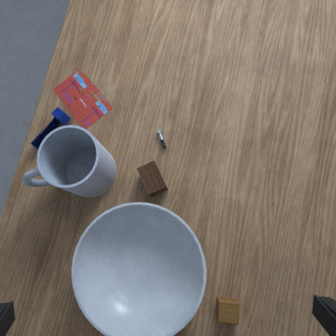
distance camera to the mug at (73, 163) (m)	0.442
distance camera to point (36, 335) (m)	0.400
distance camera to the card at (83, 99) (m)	0.466
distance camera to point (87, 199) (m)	0.434
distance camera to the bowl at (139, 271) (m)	0.405
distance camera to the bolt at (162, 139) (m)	0.438
